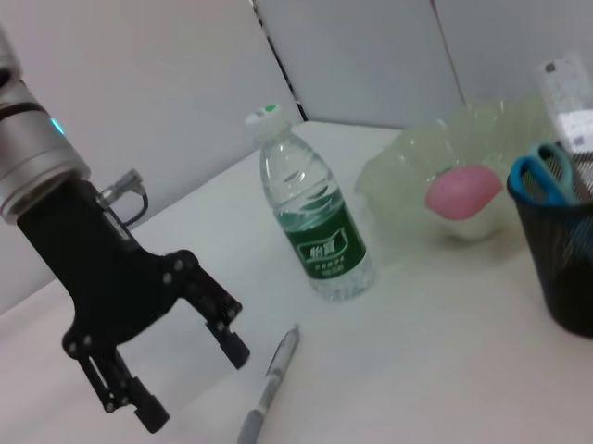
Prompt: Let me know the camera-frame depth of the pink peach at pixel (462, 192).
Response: Roughly 463 mm from the viewpoint.

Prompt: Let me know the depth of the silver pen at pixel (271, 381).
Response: Roughly 434 mm from the viewpoint.

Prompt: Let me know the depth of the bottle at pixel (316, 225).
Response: Roughly 453 mm from the viewpoint.

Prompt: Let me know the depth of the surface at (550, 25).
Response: Roughly 491 mm from the viewpoint.

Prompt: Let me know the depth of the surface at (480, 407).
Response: Roughly 345 mm from the viewpoint.

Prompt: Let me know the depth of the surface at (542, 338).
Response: Roughly 370 mm from the viewpoint.

